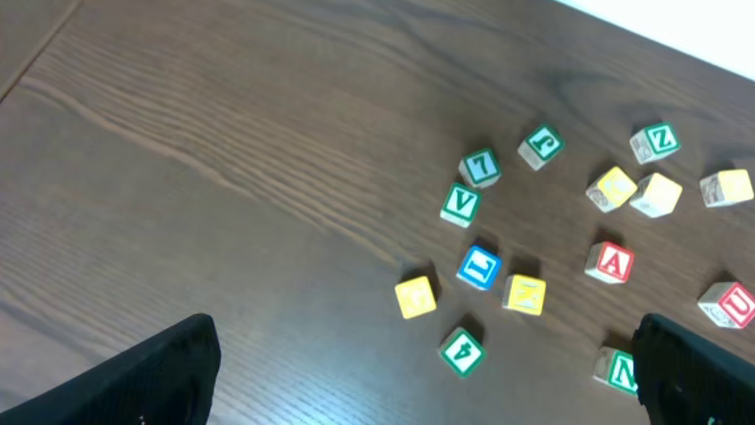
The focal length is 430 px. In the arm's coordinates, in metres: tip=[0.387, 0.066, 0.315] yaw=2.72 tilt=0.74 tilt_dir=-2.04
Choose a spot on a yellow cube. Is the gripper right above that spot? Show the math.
Yellow cube: pixel (414, 293)
Where the gripper would land: (403, 318)
Gap right in the picture ≈ 0.009 m
Gap up in the picture ≈ 0.022 m
Picture right, in the arm's axes = (cos(yaw), sin(yaw)) = (cos(2.72), sin(2.72)) = (-0.912, 0.409)
Picture up, in the arm's axes = (-sin(yaw), cos(yaw)) = (-0.409, -0.912)
Move = gap right × picture right + gap up × picture up = 0.009 × (-0.912, 0.409) + 0.022 × (-0.409, -0.912) = (-0.017, -0.016) m
Goal = tip + move = (0.387, 0.066) + (-0.017, -0.016) = (0.370, 0.050) m
Length of the move = √((-0.017)² + (-0.016)²) = 0.023 m
Lined up (within 0.02 m)? 0.023 ≥ 0.02, so no
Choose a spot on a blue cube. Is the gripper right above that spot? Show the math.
Blue cube: pixel (481, 264)
Where the gripper would land: (403, 318)
Gap right in the picture ≈ 0.070 m
Gap up in the picture ≈ 0.048 m
Picture right, in the arm's axes = (cos(yaw), sin(yaw)) = (cos(2.72), sin(2.72)) = (-0.912, 0.409)
Picture up, in the arm's axes = (-sin(yaw), cos(yaw)) = (-0.409, -0.912)
Move = gap right × picture right + gap up × picture up = 0.070 × (-0.912, 0.409) + 0.048 × (-0.409, -0.912) = (-0.083, -0.015) m
Goal = tip + move = (0.387, 0.066) + (-0.083, -0.015) = (0.304, 0.051) m
Length of the move = √((-0.083)² + (-0.015)²) = 0.084 m
Lined up (within 0.02 m)? 0.084 ≥ 0.02, so no
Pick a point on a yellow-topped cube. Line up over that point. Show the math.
Yellow-topped cube: pixel (611, 191)
Where the gripper would land: (403, 318)
Gap right in the picture ≈ 0.196 m
Gap up in the picture ≈ 0.118 m
Picture right, in the arm's axes = (cos(yaw), sin(yaw)) = (cos(2.72), sin(2.72)) = (-0.912, 0.409)
Picture up, in the arm's axes = (-sin(yaw), cos(yaw)) = (-0.409, -0.912)
Move = gap right × picture right + gap up × picture up = 0.196 × (-0.912, 0.409) + 0.118 × (-0.409, -0.912) = (-0.227, -0.027) m
Goal = tip + move = (0.387, 0.066) + (-0.227, -0.027) = (0.160, 0.039) m
Length of the move = √((-0.227)² + (-0.027)²) = 0.229 m
Lined up before moving (within 0.02 m)? 0.229 ≥ 0.02, so no
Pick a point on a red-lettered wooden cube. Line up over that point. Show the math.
Red-lettered wooden cube: pixel (729, 305)
Where the gripper would land: (403, 318)
Gap right in the picture ≈ 0.295 m
Gap up in the picture ≈ 0.013 m
Picture right, in the arm's axes = (cos(yaw), sin(yaw)) = (cos(2.72), sin(2.72)) = (-0.912, 0.409)
Picture up, in the arm's axes = (-sin(yaw), cos(yaw)) = (-0.409, -0.912)
Move = gap right × picture right + gap up × picture up = 0.295 × (-0.912, 0.409) + 0.013 × (-0.409, -0.912) = (-0.274, 0.109) m
Goal = tip + move = (0.387, 0.066) + (-0.274, 0.109) = (0.113, 0.175) m
Length of the move = √((-0.274)² + 0.109²) = 0.295 m
Lined up before moving (within 0.02 m)? 0.295 ≥ 0.02, so no
